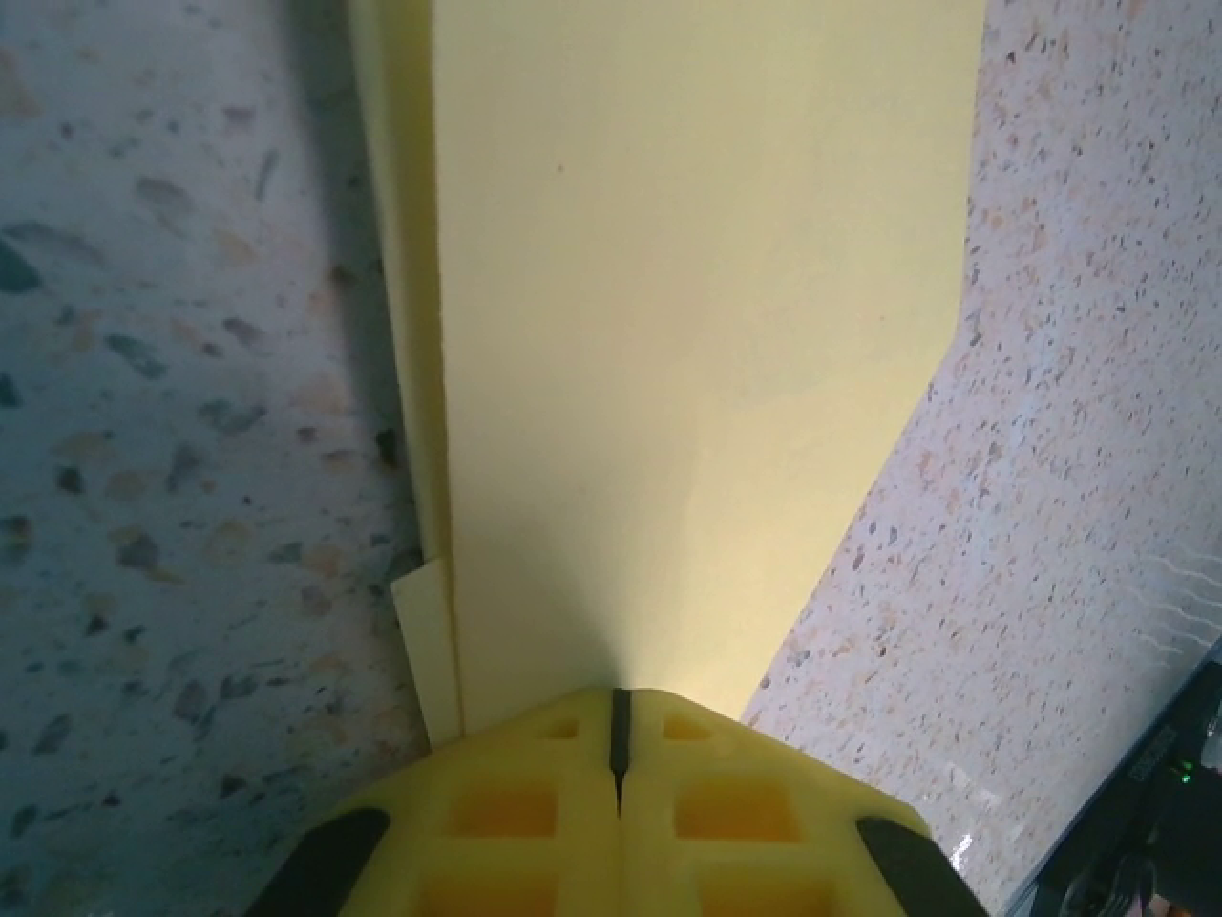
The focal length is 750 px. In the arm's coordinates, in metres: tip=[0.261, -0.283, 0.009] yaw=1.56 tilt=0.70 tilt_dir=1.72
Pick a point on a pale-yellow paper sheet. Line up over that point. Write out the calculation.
Pale-yellow paper sheet: at (701, 199)
Where the gripper would land: (609, 721)
Gap right in the image ≈ 0.011 m
Gap up in the image ≈ 0.063 m
Image right, in the arm's axes = (cos(yaw), sin(yaw)) = (cos(1.56), sin(1.56)) = (0.011, 1.000)
Image up, in the arm's axes = (-sin(yaw), cos(yaw)) = (-1.000, 0.011)
Move = gap right × image right + gap up × image up = 0.011 × (0.011, 1.000) + 0.063 × (-1.000, 0.011) = (-0.063, 0.012) m
New position = tip + move = (0.261, -0.283) + (-0.063, 0.012) = (0.198, -0.271) m
Length of the move = √((-0.063)² + 0.012²) = 0.064 m
Lined up before moving (within 0.02 m)? 0.064 ≥ 0.02, so no
